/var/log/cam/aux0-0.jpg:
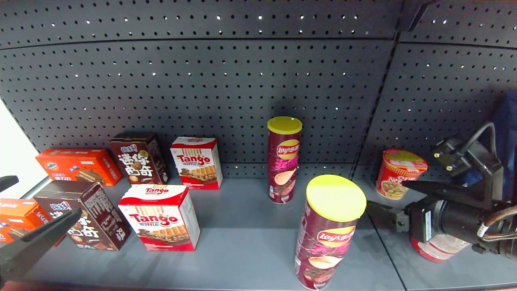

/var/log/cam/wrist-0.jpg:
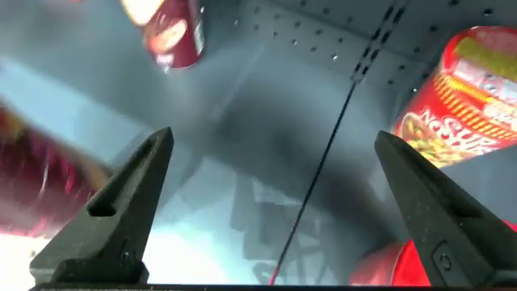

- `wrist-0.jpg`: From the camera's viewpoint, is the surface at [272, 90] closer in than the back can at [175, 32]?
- no
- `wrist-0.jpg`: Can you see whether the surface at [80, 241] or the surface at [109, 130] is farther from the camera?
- The surface at [109, 130] is the more distant one.
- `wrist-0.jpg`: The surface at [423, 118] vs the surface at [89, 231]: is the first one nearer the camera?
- no
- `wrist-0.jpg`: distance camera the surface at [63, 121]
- 294 millimetres.
